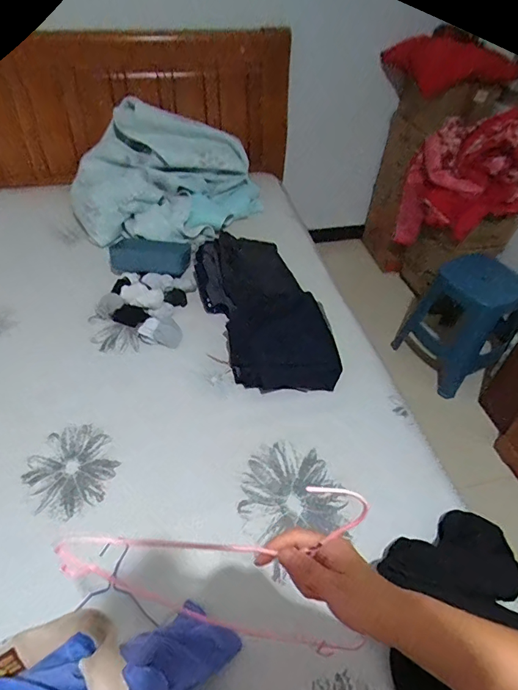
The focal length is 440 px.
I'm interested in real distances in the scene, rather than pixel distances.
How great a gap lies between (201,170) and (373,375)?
1027mm

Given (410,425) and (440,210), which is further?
(440,210)

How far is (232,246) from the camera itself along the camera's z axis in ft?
4.830

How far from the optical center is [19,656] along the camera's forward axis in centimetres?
42.0

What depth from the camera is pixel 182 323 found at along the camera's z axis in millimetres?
1331

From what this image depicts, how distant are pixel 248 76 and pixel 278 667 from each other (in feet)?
5.900

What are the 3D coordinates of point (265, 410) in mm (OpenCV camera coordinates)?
(17, 170, 1144)

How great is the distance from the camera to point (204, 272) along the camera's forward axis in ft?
4.677

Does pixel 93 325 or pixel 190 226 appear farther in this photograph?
pixel 190 226

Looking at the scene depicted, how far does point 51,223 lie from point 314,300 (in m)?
1.064

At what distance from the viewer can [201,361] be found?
49.46 inches

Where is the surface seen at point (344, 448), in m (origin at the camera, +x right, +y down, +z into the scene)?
(0.212, 0.255, 1.078)

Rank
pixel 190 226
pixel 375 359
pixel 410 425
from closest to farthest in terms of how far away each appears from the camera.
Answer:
pixel 410 425 → pixel 375 359 → pixel 190 226

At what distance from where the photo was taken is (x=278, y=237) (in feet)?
5.675

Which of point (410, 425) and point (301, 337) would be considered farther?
point (301, 337)

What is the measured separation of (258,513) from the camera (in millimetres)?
949

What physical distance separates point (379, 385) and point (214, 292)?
576mm

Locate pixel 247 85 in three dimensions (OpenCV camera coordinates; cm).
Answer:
(-4.3, -99.5, 167.3)

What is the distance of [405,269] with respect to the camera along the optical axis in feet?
7.222

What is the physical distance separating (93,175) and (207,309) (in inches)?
30.62

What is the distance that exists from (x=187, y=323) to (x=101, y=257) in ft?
1.386

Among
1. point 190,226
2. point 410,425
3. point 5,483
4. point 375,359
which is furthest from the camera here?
point 190,226

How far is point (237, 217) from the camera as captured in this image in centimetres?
170.9
